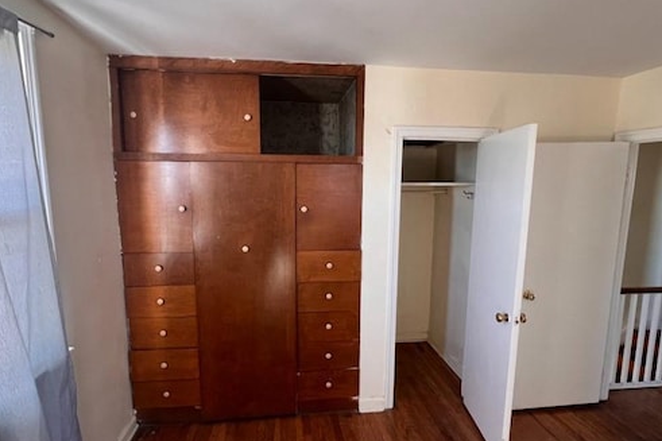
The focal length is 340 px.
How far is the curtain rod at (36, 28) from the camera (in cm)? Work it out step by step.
Endpoints: (17, 19), (55, 36)
True size ≈ 16.4 cm
Apparent size = √((55 - 17)² + (36 - 19)²) = 42 px
Depth = focal length × true size / apparent size = 340 × 16.4 / 42 = 132.8 cm
